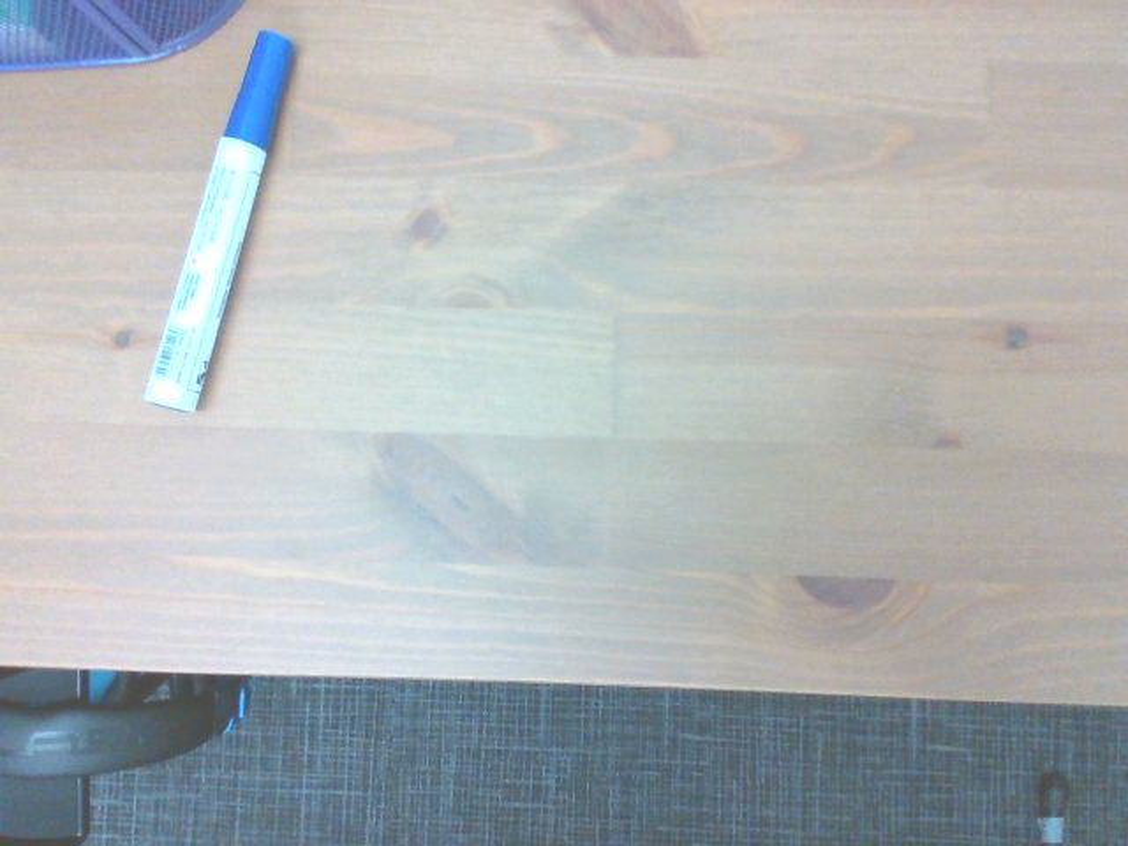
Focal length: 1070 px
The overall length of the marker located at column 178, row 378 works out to 13.8 centimetres.
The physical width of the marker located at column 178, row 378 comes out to 1.6 centimetres.
